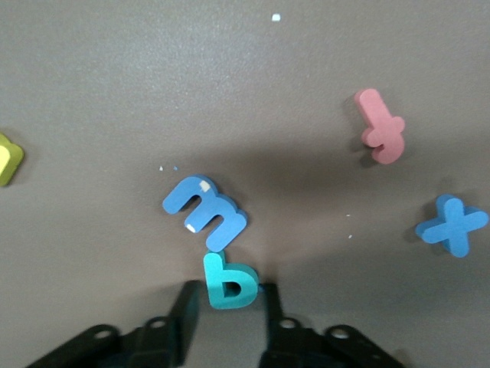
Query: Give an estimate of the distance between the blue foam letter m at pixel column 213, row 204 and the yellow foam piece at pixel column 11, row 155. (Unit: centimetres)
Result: 9.7cm
